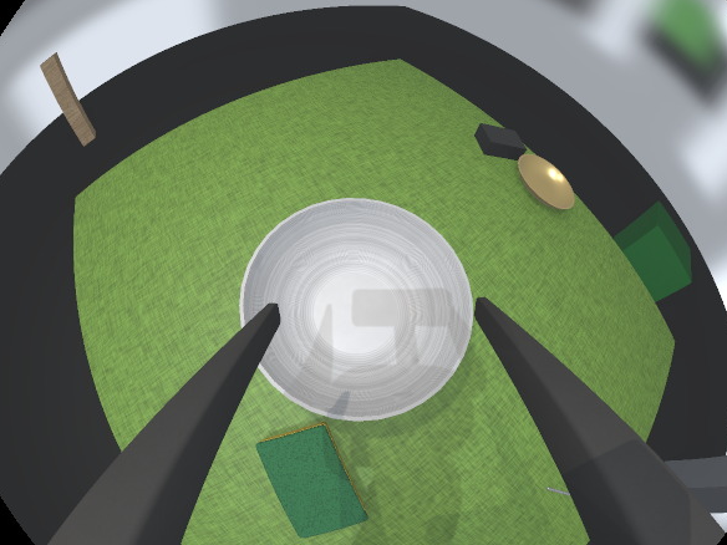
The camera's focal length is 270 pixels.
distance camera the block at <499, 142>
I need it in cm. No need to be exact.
35

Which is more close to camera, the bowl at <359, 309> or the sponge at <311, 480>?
sponge

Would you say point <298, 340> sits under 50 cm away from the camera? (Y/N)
Y

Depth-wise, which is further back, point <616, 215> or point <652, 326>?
point <616, 215>

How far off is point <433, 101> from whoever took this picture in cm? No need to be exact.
42

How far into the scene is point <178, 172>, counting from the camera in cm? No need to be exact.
30

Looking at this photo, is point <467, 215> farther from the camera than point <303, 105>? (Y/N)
N

